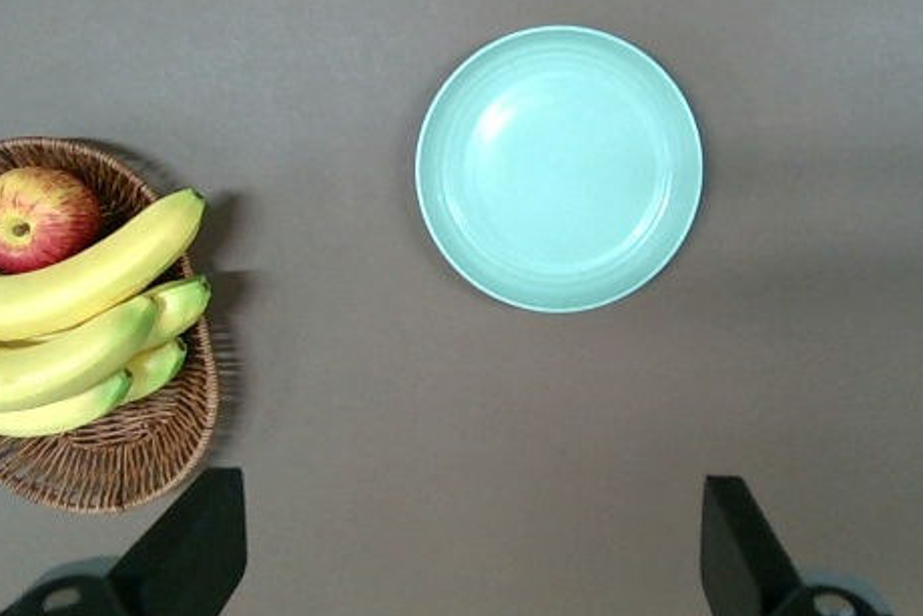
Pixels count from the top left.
On the wrist camera, does the arm need to shift up or down to be pointed dead at the plate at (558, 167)?
Options: down | up
Answer: up
